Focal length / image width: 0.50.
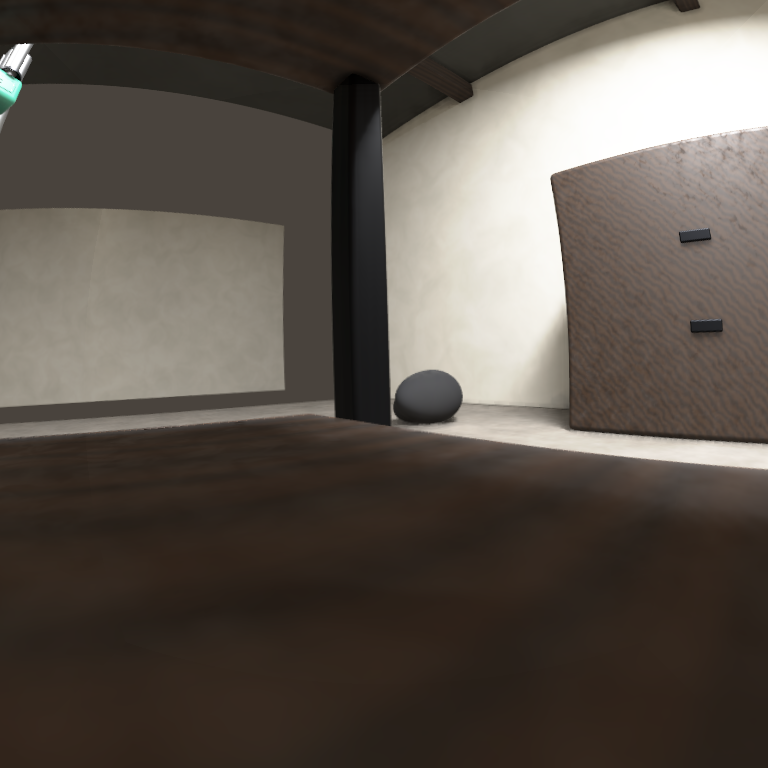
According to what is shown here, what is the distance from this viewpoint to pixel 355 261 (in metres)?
0.46

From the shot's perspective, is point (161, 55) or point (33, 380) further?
point (33, 380)

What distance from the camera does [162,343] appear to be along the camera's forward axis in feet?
17.00

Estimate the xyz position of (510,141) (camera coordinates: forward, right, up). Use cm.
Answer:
(251.1, 101.0, 193.6)

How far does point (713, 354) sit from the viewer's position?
1.06 meters

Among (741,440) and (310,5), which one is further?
(741,440)

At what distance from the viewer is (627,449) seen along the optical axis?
45.49 inches

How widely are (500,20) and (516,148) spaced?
110.7 centimetres

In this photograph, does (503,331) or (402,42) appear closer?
(402,42)

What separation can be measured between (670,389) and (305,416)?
147.8 centimetres

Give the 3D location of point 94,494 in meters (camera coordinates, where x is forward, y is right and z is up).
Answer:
(0.114, -0.112, -0.043)

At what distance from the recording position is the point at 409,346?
11.819ft

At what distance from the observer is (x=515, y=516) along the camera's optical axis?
10.2 cm

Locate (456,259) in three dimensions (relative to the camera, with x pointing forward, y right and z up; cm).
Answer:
(307.9, 61.4, 105.4)

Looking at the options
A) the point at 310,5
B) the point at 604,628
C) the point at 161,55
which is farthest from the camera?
the point at 161,55

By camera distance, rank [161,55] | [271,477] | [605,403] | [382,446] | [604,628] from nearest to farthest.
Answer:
[604,628]
[271,477]
[382,446]
[605,403]
[161,55]

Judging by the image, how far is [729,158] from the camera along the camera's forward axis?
2.841 ft

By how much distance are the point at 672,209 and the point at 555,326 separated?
133.7 centimetres

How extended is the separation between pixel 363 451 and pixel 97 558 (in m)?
0.15

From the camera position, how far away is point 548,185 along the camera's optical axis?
2326mm

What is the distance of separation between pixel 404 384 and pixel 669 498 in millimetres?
1878

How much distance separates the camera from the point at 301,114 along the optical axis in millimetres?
3161

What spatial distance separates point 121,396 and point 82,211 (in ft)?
9.84
